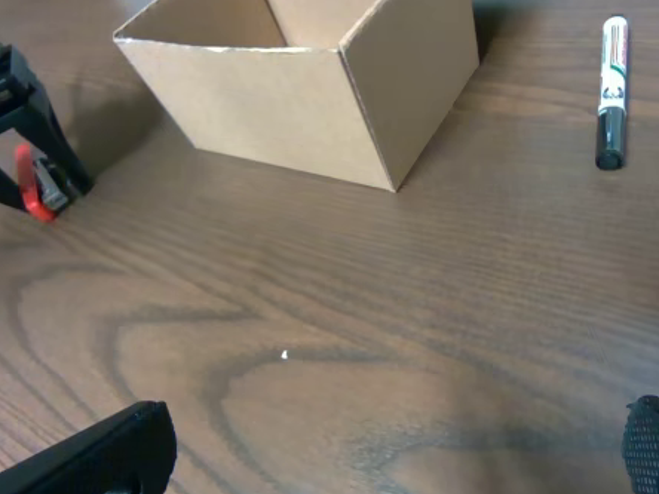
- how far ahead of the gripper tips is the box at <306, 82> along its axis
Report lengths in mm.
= 192
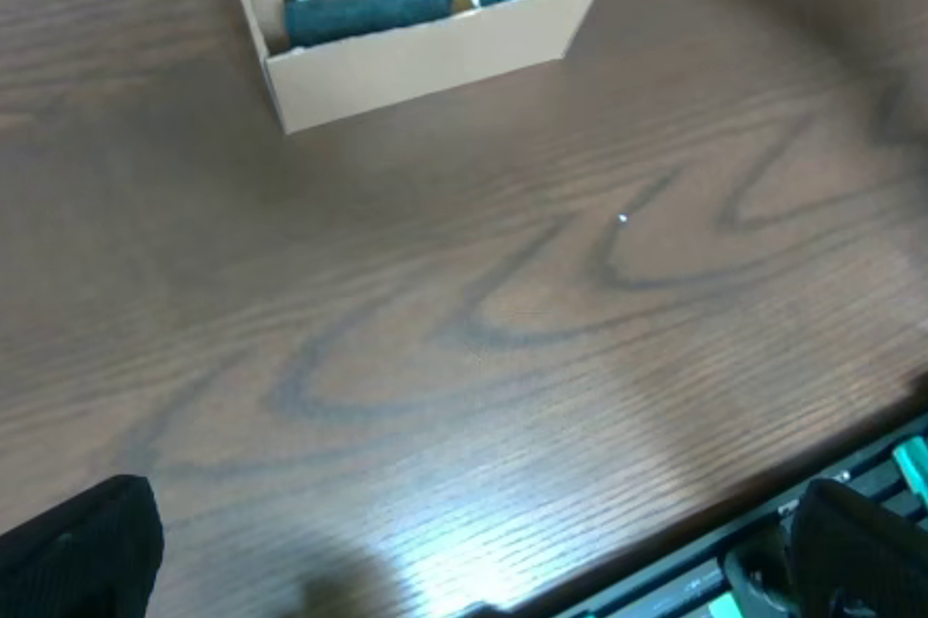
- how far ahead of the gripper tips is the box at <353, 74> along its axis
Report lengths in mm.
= 316
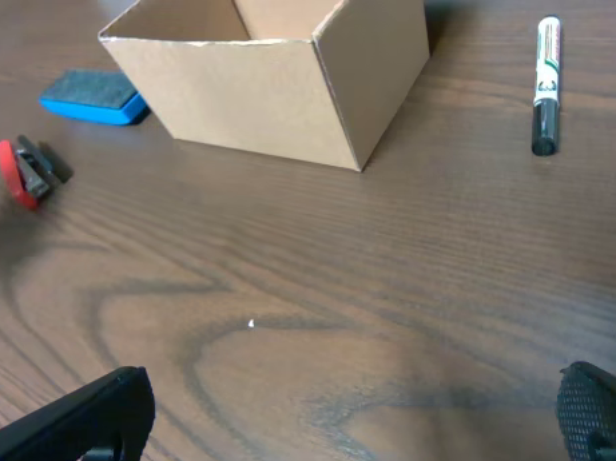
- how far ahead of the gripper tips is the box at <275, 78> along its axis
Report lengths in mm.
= 189
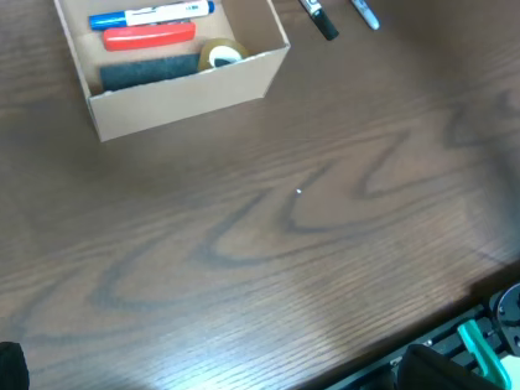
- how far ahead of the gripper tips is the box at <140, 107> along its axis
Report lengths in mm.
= 316
